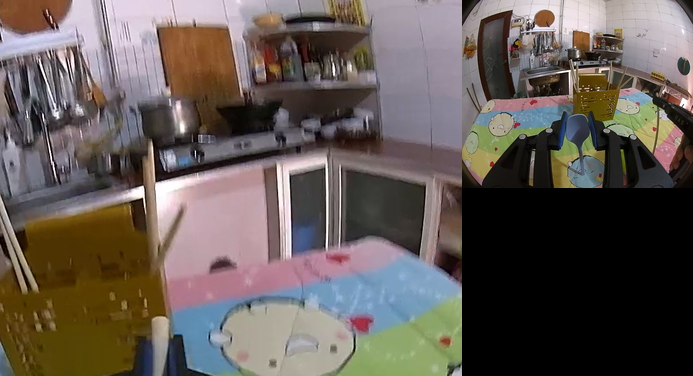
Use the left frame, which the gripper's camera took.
In the real scene, point 354,212 and the yellow perforated utensil holder at 75,324 are separated by 151 centimetres, point to point.
The distance from the camera to point 312,67 minus the distance to point 5,150 comes out to 61 centimetres.
Relative to the yellow perforated utensil holder at 75,324, point 281,358 is further back by 7 centimetres.
